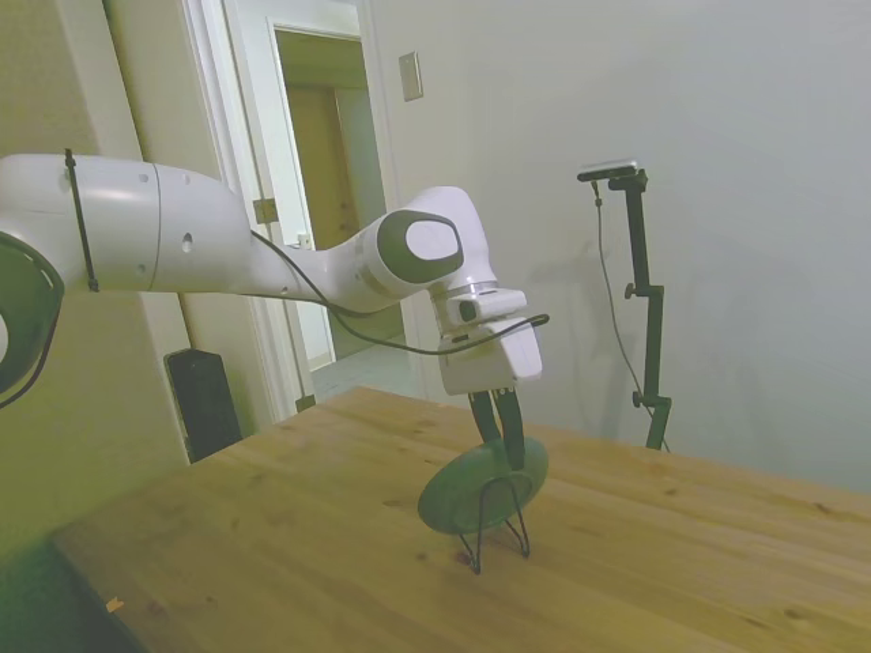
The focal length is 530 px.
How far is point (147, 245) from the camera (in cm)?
42.0
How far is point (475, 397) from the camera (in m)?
0.68
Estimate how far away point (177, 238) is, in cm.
42.9
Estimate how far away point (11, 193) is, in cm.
37.6
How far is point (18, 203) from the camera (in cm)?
37.6
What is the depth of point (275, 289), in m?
0.60
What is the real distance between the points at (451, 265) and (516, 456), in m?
0.23
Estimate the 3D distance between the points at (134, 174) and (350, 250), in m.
0.24
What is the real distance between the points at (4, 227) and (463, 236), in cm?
42.5
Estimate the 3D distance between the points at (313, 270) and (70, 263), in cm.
26.9
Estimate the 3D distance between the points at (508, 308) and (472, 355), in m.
0.09
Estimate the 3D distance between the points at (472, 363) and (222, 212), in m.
0.33
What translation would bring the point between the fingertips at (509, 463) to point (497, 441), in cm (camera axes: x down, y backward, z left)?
-2.1, -2.7, 1.2
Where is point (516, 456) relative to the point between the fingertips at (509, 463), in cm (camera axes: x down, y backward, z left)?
-1.6, 3.4, -0.3
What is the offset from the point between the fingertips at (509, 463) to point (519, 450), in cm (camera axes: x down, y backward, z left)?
-2.2, 3.2, -0.7
